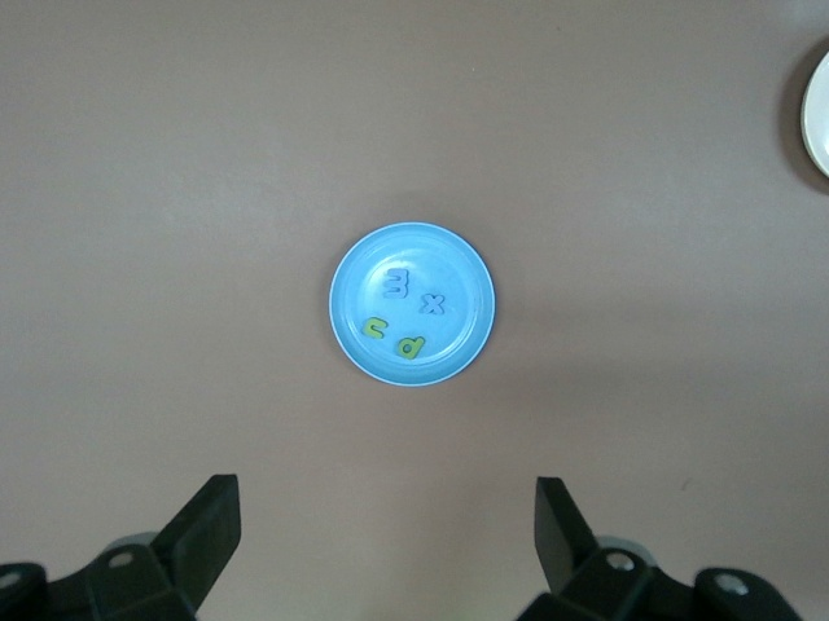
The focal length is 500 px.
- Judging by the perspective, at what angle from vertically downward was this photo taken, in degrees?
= 7
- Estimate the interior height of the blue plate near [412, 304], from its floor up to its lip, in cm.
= 1.9
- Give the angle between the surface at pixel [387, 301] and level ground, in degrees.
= 0
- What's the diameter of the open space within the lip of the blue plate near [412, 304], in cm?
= 18.8
